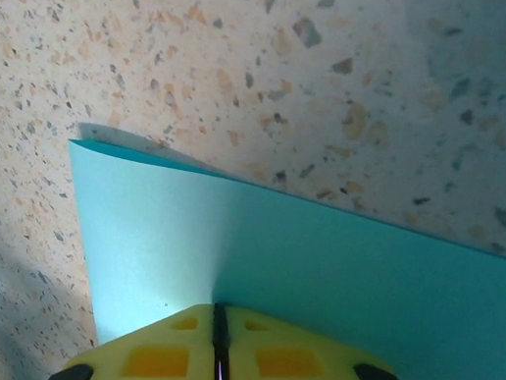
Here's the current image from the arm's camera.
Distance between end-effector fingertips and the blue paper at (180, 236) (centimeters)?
2.5 centimeters
